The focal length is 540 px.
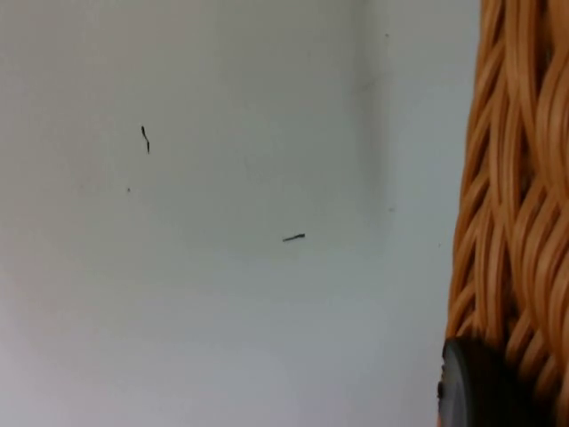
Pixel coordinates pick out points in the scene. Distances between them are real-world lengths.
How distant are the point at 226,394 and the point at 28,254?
138 millimetres

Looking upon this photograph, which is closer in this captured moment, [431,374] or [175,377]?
[175,377]

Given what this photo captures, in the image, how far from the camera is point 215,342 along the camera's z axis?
1.045 feet

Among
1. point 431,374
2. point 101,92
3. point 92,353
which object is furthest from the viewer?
point 431,374

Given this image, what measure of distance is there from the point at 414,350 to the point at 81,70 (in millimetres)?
269

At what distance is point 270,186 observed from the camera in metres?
0.311

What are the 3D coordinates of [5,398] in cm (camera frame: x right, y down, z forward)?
(-14.4, 9.0, 28.1)

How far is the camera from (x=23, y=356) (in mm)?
281

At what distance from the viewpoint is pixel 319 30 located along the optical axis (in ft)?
0.993

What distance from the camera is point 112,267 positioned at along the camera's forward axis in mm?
288

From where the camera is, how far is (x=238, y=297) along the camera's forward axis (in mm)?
318

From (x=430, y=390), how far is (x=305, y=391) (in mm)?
98

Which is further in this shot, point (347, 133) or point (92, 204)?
point (347, 133)

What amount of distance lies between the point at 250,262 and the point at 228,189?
0.150 ft

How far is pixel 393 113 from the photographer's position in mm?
331

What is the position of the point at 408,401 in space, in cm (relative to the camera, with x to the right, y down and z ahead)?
(8.4, 12.4, 38.2)

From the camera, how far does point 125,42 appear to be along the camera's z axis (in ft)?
0.879
